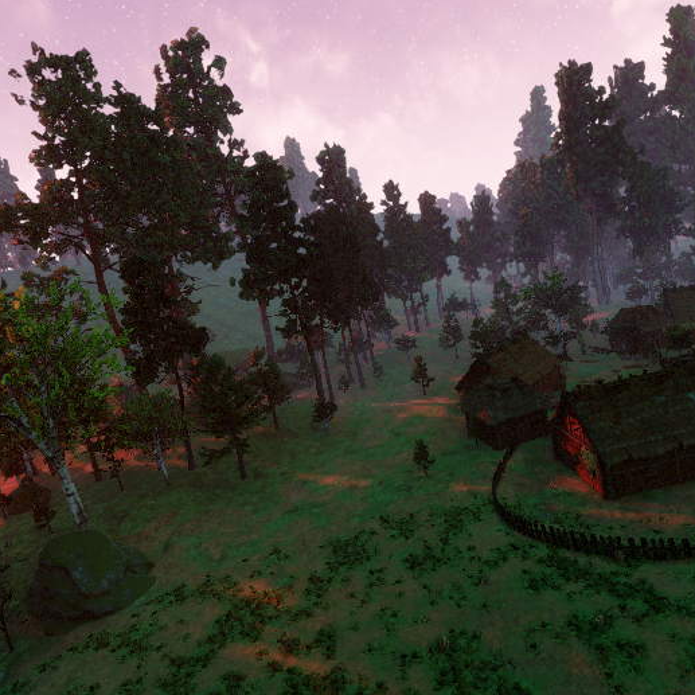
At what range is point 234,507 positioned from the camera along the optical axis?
43636 millimetres

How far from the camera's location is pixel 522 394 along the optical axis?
44691 millimetres

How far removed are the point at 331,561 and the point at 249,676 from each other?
9.92 m

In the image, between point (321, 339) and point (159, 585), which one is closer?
point (159, 585)

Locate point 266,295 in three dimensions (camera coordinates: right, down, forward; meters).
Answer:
(-11.22, -7.39, 60.66)

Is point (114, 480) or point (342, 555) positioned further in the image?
point (114, 480)

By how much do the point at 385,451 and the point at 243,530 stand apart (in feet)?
56.9

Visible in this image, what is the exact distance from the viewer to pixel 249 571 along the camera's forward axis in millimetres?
33397

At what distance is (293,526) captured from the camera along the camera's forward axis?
3863 cm

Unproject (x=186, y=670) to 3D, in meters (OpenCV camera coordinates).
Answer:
(-8.97, 18.04, 25.18)

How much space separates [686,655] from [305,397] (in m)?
56.4

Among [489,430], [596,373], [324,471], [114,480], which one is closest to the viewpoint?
[489,430]

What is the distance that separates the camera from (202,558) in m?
36.8

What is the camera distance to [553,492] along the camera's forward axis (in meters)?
36.4

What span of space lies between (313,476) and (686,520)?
3259 cm

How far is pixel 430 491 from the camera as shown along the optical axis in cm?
3900

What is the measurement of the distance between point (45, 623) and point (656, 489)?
152 feet

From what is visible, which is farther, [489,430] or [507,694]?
[489,430]

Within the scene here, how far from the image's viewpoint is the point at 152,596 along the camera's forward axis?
3324 cm

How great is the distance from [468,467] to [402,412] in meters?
19.0

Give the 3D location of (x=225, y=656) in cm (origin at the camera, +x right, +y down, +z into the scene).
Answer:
(-691, 1760, 2552)

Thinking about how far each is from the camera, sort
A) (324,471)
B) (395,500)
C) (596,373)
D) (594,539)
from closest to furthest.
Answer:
(594,539) → (395,500) → (324,471) → (596,373)

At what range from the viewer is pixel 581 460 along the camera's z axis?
37.0m
